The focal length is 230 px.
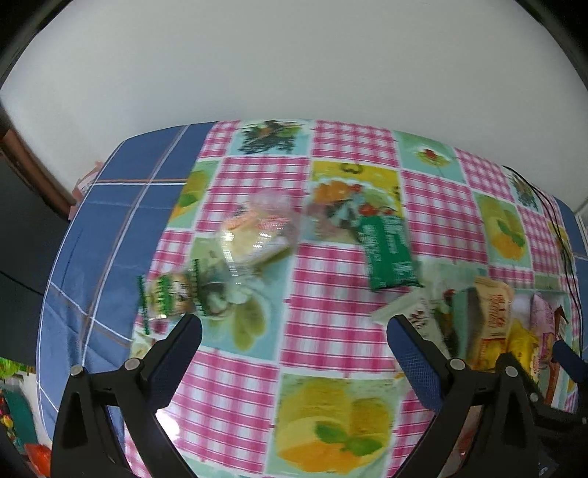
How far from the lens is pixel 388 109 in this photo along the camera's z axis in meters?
0.28

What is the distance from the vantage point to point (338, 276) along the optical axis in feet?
0.71

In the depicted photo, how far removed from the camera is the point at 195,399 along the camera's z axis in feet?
0.56

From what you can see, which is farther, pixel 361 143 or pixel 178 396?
pixel 361 143

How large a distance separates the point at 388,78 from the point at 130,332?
0.48m

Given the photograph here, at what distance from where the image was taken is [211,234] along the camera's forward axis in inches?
9.66

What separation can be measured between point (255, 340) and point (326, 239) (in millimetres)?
123

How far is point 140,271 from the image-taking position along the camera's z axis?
232mm

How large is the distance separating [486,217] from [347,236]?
0.22 m

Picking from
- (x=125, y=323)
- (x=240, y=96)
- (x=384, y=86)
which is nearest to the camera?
(x=125, y=323)

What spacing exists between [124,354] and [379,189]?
36.4cm

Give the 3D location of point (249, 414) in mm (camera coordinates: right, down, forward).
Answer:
(-40, 149, 166)

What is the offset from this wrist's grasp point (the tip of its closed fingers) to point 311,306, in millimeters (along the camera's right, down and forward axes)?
(18, 16, 77)

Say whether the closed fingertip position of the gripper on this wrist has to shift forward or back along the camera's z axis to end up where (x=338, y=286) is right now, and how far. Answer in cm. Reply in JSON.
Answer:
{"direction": "forward", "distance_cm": 8.3}

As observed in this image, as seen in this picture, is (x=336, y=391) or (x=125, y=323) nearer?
(x=336, y=391)

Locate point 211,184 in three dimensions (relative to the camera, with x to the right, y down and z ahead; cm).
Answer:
(-10.8, -9.0, 27.7)

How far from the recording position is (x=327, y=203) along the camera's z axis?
0.25m

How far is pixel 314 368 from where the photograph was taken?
7.21 inches

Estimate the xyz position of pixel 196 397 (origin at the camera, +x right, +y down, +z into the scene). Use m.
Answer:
(-0.094, 0.141, 0.173)

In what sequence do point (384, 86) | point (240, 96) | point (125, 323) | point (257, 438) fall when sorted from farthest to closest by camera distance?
point (240, 96), point (384, 86), point (125, 323), point (257, 438)

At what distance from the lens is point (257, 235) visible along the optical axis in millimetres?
188

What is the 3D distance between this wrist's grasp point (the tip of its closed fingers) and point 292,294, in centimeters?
8.3

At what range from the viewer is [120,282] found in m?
0.23

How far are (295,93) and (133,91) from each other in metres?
0.35

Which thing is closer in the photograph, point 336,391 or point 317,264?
point 336,391

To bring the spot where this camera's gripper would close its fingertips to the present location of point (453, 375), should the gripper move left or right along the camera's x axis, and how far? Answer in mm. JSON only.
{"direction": "right", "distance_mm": 57}

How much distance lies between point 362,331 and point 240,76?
39.2 cm
